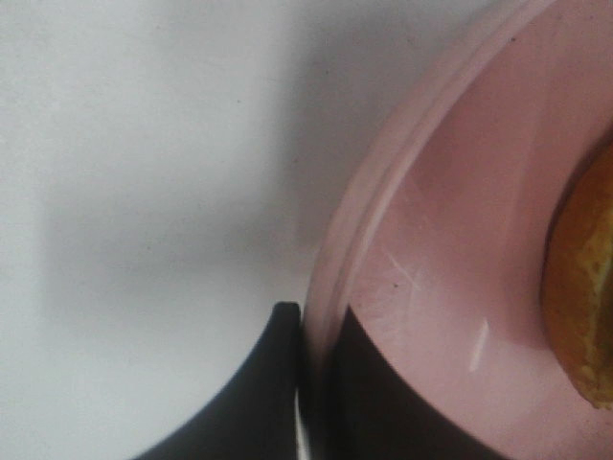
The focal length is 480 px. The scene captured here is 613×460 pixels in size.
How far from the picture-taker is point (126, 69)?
121mm

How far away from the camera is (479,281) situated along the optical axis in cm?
13.6

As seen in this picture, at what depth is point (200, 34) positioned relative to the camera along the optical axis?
12.3 cm

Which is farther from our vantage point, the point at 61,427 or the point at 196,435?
the point at 61,427

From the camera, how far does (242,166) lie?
0.136 m

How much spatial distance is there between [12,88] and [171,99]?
37 millimetres

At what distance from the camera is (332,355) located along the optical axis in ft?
0.299

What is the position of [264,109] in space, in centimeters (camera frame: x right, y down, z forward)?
(-1.2, -2.8, 13.3)

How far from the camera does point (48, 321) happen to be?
136mm

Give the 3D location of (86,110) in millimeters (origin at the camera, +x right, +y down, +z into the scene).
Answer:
(-56, -25, 122)

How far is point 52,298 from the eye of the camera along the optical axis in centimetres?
13.4

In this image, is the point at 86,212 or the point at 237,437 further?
the point at 86,212

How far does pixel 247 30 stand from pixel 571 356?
0.130 m

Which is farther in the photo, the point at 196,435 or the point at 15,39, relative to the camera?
the point at 15,39

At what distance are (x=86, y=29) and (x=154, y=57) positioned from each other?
1.6 cm

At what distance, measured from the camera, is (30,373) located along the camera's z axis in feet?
0.457

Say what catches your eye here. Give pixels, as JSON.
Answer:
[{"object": "burger", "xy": [586, 287]}, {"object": "pink plate", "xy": [461, 220]}]

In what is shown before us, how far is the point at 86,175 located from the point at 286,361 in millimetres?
76
